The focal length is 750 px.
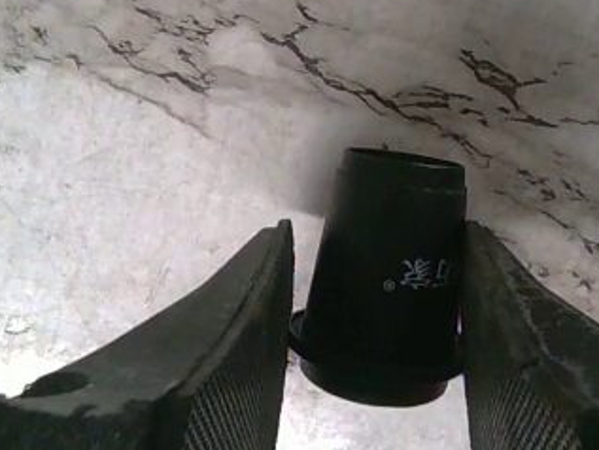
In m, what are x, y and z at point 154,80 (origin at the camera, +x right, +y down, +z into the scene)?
(-0.030, -0.031, 0.159)

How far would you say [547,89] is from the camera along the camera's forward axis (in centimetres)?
14.6

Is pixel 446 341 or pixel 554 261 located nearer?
pixel 446 341

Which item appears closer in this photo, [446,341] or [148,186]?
[446,341]

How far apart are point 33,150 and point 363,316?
0.085 metres

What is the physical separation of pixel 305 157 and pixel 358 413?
6.1cm

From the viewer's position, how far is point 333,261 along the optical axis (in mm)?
136

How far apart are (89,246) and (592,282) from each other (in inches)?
4.40

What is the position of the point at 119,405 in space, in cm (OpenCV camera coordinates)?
(-1.5, 1.5, 6.5)

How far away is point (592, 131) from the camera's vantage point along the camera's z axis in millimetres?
147

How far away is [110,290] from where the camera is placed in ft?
0.580

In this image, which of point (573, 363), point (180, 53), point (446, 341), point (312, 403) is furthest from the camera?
point (312, 403)

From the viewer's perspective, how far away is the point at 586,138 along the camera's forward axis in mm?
147

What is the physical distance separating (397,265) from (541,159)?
43 millimetres

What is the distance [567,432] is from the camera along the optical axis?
0.197 ft

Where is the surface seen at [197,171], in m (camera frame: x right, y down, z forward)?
(-0.022, -0.012, 0.164)

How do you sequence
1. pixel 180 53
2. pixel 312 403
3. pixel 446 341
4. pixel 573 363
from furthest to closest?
pixel 312 403, pixel 180 53, pixel 446 341, pixel 573 363

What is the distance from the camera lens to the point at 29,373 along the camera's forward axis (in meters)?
0.187

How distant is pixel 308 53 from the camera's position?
152 millimetres

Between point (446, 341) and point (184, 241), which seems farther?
point (184, 241)

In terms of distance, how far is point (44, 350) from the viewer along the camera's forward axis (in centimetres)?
18.5

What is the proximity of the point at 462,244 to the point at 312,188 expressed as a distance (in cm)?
3.9

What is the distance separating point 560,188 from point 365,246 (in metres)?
0.048
